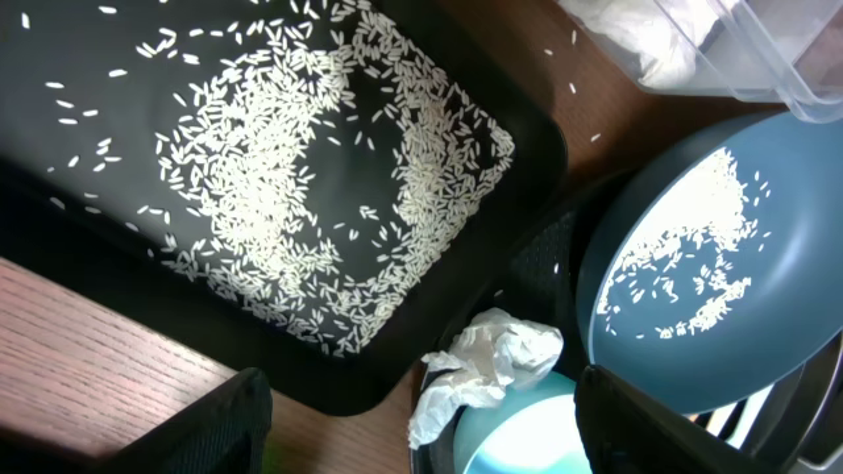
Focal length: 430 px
Prompt: How far ahead of your fingertips is the white tissue at [505, 350], counting only the way the gripper faces? Use centimetres. Digits only.
Response: 11.7

Prompt: How far ahead of your fingertips is the large blue dish at [698, 370], counting only the way the gripper faces? Use centimetres. Digits only.
Response: 15.9

Prompt: How far ahead of your fingertips is the shallow black tray at [83, 250], counting only the way the gripper faces? Use centimetres. Digits only.
Response: 10.2

Prompt: which way to nudge the arm for the white tissue at [505, 350], left or right
Response: right

Prompt: Determine if the large blue dish at [698, 370] is positioned left of the end effector. (Y/N)
Response: N.

